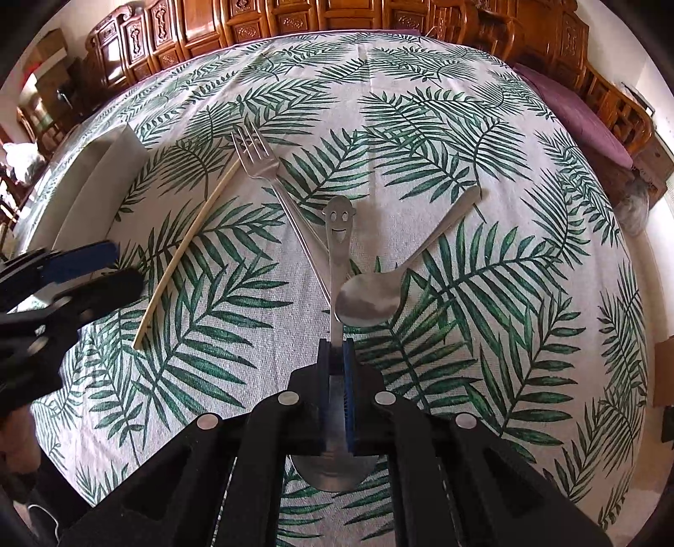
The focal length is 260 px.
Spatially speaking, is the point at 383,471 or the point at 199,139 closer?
the point at 383,471

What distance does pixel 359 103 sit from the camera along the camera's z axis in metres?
0.212

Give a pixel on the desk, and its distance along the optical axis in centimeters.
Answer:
(484, 177), 16.8 centimeters

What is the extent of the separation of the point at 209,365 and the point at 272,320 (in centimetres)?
4.6

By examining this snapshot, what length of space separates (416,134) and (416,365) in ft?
0.608

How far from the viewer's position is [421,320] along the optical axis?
0.132 m

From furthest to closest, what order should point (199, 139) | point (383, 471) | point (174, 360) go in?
point (199, 139)
point (174, 360)
point (383, 471)

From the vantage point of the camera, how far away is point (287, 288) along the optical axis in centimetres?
14.4

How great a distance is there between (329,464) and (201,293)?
121 mm

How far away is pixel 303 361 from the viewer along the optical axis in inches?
5.03

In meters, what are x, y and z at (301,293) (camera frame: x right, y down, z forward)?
(-0.018, 0.005, 0.142)

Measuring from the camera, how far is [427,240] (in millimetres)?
149

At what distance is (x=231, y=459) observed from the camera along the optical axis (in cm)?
6.4

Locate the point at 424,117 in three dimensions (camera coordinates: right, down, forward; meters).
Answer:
(0.085, -0.160, 0.200)

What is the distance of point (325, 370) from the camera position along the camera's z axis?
96 mm

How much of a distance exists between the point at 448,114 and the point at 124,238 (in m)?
0.328

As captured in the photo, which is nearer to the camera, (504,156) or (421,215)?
(421,215)

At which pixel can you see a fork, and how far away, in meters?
(257,160), 0.187 meters

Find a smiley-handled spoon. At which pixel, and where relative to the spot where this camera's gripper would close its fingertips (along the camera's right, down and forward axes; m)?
[337, 235], offset (0.000, -0.065, 0.022)

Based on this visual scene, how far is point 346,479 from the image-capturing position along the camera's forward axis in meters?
0.091
